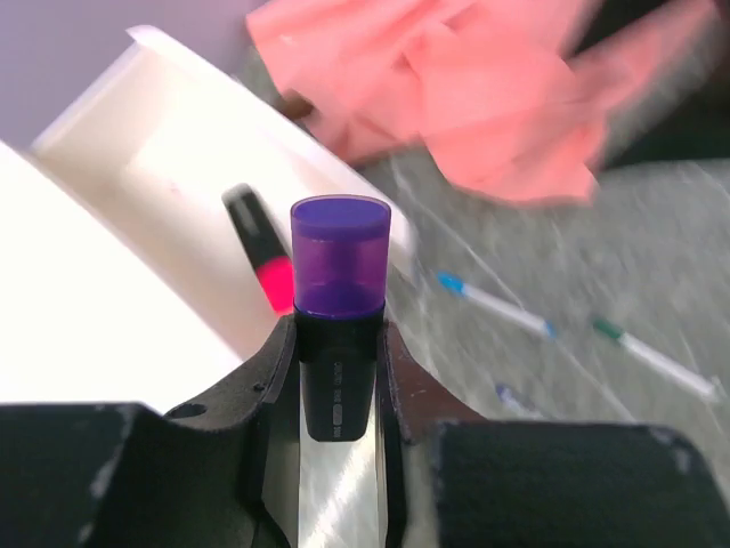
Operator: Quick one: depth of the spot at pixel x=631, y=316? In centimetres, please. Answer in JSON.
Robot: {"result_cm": 43.3}
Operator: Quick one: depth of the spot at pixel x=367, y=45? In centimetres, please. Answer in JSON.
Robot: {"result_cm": 53.3}
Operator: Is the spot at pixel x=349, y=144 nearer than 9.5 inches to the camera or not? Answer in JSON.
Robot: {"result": false}
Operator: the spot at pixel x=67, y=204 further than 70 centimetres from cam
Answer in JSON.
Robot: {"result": false}
